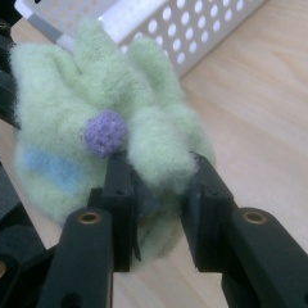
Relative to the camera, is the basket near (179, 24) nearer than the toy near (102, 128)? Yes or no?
No
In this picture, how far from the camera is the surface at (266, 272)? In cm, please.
About 5.3 centimeters
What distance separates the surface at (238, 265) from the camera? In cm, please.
About 6.8 centimeters
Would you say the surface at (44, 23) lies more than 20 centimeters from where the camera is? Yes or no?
Yes
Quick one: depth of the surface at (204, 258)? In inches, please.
About 3.1 inches
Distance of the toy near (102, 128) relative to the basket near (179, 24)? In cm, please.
About 17.1 centimeters
